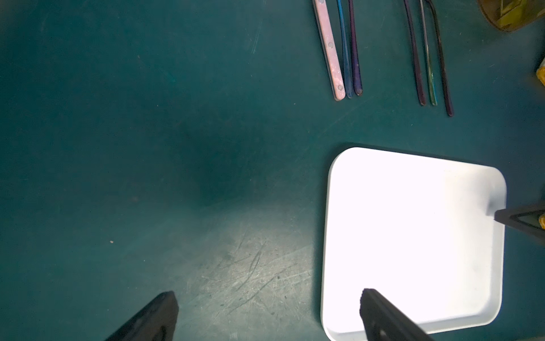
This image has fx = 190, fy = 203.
| fingertips to the white tray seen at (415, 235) | 26.5 cm |
